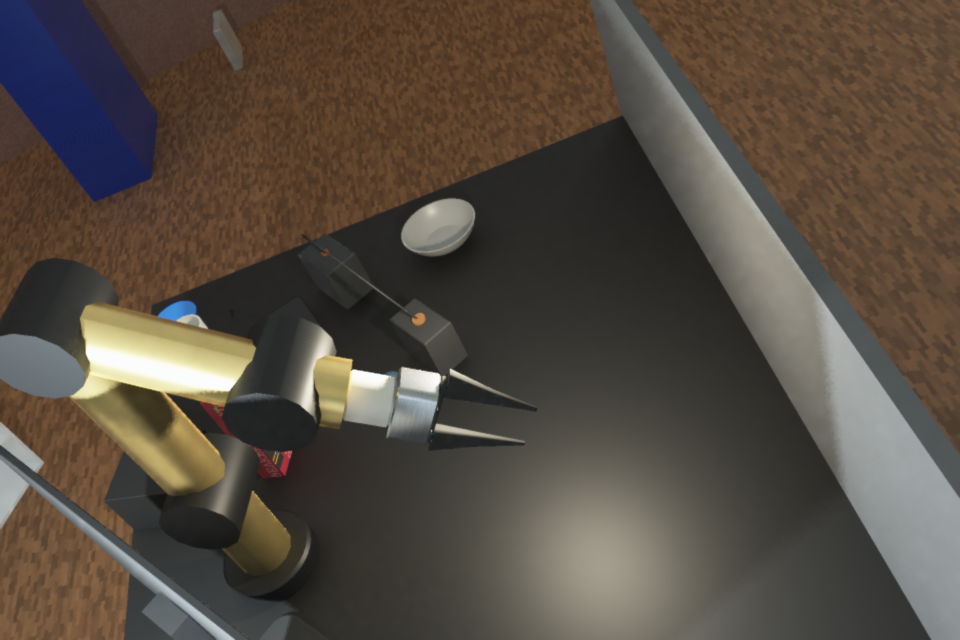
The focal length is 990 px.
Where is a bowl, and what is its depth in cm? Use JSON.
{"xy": [439, 227], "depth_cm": 176.2}
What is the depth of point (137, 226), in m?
3.898
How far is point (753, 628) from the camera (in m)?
1.095
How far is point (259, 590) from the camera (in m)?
1.307
